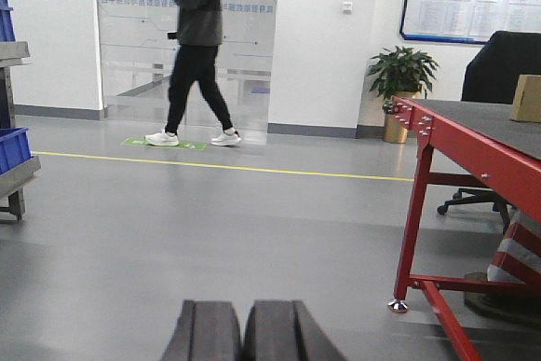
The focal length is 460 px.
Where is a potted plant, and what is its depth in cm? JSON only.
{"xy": [403, 70], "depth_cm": 440.6}
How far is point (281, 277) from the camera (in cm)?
199.7
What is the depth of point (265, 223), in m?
2.555
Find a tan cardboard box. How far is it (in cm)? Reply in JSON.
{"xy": [527, 95], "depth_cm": 146.7}
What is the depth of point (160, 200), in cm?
279.9
